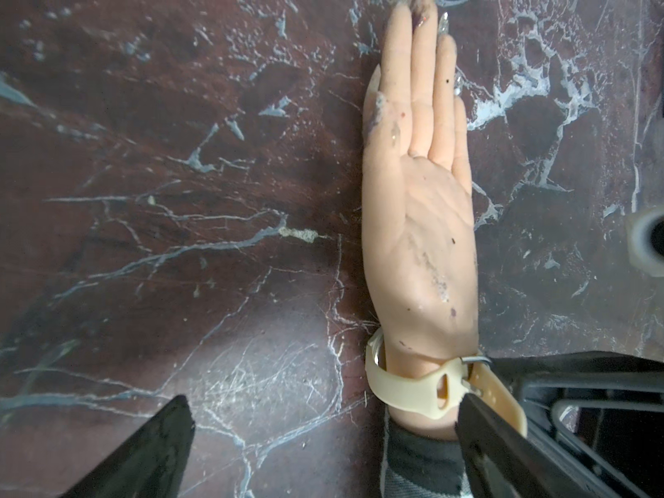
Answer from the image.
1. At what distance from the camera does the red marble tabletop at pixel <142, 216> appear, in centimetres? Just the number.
10.8
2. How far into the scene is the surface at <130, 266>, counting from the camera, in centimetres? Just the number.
10.8
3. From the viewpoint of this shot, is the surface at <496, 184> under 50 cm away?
yes
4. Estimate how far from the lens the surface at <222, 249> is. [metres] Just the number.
0.123
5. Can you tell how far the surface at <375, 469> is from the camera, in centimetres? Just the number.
17.4
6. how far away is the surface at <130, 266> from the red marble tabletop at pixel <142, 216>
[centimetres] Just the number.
1.9
